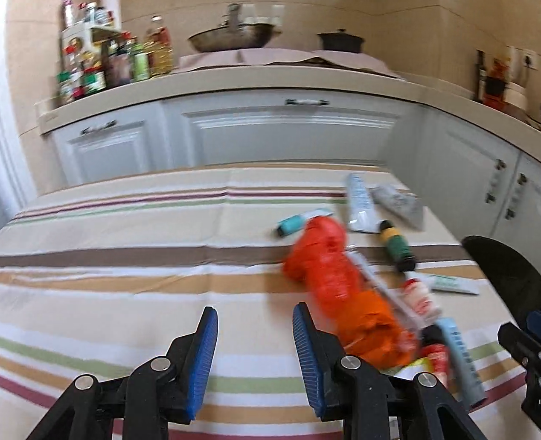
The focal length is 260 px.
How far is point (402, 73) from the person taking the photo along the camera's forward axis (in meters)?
0.91

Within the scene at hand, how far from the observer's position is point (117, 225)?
0.30m

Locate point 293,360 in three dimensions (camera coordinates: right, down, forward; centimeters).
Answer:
(1.7, 9.5, 15.9)

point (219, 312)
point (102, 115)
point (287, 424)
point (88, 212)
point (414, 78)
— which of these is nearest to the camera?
point (287, 424)

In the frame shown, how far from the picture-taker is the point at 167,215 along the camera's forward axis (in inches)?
12.52

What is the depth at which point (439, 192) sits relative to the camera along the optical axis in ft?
2.34

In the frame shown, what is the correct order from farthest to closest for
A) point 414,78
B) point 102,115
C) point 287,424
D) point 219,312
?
point 414,78, point 102,115, point 219,312, point 287,424

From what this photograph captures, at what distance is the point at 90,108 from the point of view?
0.57 m

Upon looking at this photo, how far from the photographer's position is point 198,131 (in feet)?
2.28

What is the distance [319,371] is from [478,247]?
0.52 metres

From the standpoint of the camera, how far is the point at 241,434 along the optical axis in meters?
0.11

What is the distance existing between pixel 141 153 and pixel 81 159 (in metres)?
0.21

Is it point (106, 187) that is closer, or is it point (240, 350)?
point (240, 350)

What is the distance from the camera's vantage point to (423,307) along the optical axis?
16.9 cm

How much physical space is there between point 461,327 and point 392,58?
48.70 inches

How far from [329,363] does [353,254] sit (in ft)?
0.56

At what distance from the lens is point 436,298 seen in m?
0.20

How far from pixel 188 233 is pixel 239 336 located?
148mm

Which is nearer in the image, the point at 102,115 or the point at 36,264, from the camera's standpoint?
the point at 36,264

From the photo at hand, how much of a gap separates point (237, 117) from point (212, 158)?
0.14 metres

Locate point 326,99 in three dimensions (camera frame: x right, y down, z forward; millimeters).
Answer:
(162, -348, 684)

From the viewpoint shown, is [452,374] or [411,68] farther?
[411,68]

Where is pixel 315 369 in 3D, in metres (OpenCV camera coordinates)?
(0.014, 0.045, 0.070)
